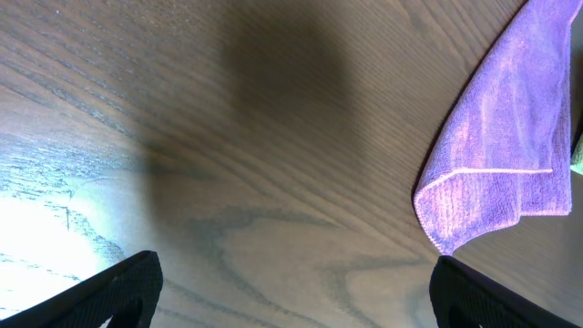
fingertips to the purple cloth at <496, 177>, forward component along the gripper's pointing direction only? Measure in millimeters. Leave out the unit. 199
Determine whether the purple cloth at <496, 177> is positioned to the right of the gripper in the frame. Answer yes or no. Yes.
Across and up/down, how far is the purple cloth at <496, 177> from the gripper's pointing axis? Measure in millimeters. right 212, then down 75
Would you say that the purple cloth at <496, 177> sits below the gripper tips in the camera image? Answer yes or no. No.
